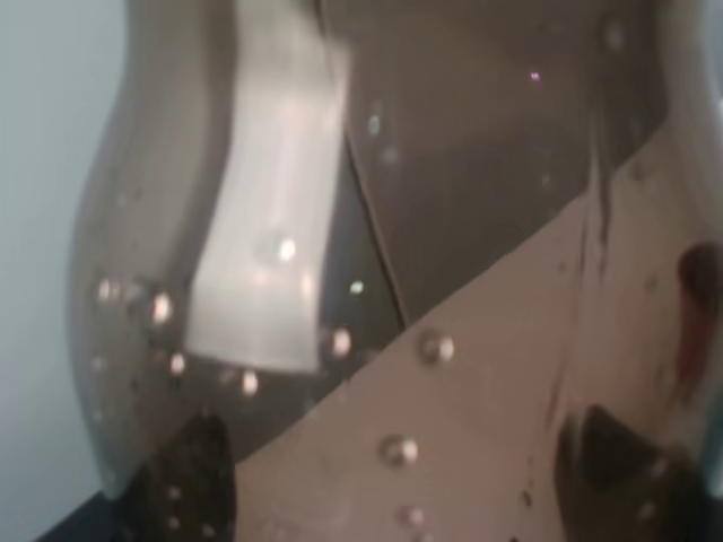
Prompt: Give the depth of point (24, 385) relative to the camera. Report lengths in mm. Answer in a sentence.
Response: Point (24, 385) sits 471 mm from the camera.

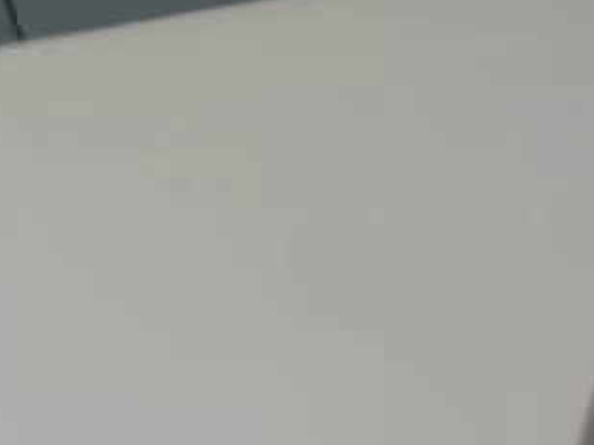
Prompt: Give the depth of point (510, 400) relative to the camera. Report lengths in mm. Answer in a sentence.
Response: Point (510, 400) sits 422 mm from the camera.

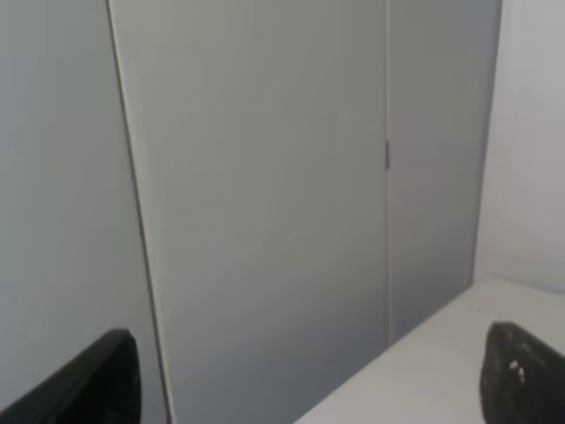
Prompt: Give the depth of point (228, 86) relative to the camera. Report lengths in mm. Answer in a sentence.
Response: Point (228, 86) sits 570 mm from the camera.

